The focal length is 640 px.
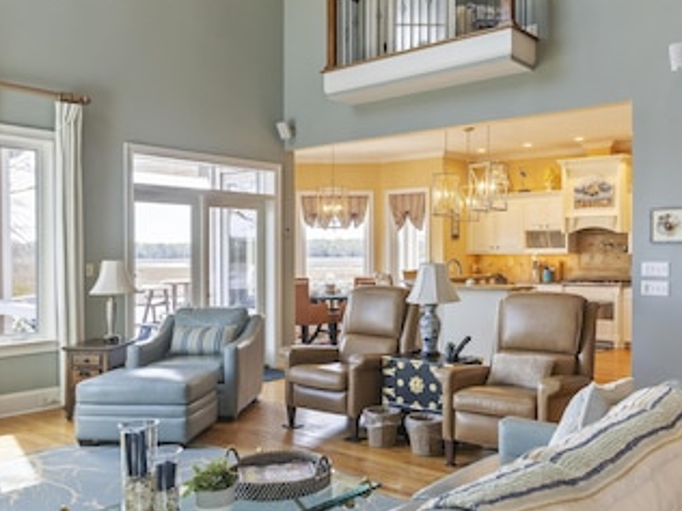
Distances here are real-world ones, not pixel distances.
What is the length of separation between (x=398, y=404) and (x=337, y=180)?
6854 millimetres

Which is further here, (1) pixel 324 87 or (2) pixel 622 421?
(1) pixel 324 87

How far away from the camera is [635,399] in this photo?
1.86 m

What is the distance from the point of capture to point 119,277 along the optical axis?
5551 mm

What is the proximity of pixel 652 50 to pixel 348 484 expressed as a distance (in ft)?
13.5

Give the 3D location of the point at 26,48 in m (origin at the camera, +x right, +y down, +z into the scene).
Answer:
(-2.60, -1.73, 5.49)

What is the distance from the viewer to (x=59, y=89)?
5.68 m

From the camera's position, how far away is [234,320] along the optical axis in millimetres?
5317

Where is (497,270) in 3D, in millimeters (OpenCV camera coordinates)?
(2572, 249, 10292)

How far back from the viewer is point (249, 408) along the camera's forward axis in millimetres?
5414

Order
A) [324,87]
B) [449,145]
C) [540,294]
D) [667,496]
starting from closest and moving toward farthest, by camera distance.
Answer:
1. [667,496]
2. [540,294]
3. [324,87]
4. [449,145]

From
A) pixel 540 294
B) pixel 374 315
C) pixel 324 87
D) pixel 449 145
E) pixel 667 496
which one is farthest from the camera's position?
pixel 449 145

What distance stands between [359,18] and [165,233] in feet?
10.1

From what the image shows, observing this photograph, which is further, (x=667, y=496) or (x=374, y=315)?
(x=374, y=315)

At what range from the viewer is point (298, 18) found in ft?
24.2

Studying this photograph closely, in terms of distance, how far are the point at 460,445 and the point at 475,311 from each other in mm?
2313

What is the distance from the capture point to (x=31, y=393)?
547 centimetres

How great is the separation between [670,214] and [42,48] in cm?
529

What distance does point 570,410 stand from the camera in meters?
2.22

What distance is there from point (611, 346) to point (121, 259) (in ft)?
20.7

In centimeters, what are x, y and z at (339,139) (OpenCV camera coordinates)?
(1, -128, 704)

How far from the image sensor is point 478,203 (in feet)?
28.7

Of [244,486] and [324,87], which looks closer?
[244,486]
